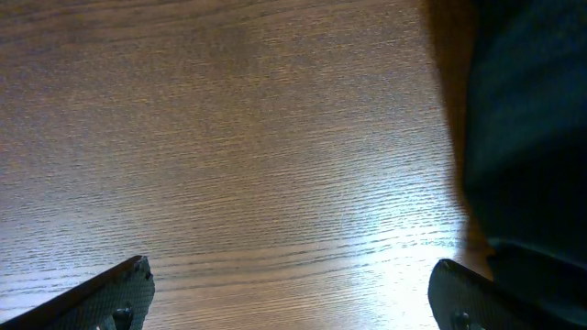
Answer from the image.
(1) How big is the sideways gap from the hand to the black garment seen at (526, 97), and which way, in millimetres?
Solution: Just about 119 mm to the right.
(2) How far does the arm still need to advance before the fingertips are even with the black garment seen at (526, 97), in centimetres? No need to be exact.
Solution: Estimated 8 cm.
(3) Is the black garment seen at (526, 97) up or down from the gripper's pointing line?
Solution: You'd move up.
